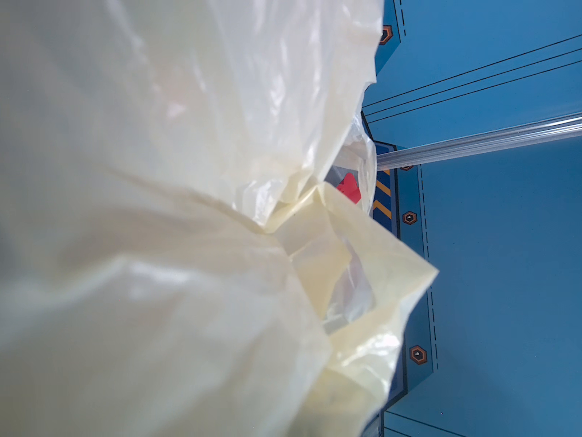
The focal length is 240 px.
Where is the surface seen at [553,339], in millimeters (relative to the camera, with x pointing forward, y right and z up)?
(639, 612, -265)

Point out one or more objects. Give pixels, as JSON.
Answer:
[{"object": "bag", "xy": [155, 227]}]

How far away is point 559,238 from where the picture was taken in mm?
695

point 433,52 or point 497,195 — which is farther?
point 497,195

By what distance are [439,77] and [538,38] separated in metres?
0.174

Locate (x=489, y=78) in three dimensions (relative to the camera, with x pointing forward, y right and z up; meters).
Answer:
(0.662, 0.498, 0.332)

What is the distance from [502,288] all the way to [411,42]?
2.089ft

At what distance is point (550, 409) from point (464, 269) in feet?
1.013

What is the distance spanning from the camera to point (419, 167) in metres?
0.927

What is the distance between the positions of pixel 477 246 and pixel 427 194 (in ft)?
0.678

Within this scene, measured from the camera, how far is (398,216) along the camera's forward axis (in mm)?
901

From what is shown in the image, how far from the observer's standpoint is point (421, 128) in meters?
0.837

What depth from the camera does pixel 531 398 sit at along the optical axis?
0.622 meters

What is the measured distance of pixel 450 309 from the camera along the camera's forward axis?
0.746 metres

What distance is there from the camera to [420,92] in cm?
71.2

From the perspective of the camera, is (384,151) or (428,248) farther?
(384,151)

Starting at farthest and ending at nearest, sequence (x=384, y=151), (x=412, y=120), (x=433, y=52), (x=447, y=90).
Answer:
1. (x=384, y=151)
2. (x=412, y=120)
3. (x=447, y=90)
4. (x=433, y=52)

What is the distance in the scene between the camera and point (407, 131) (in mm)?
856
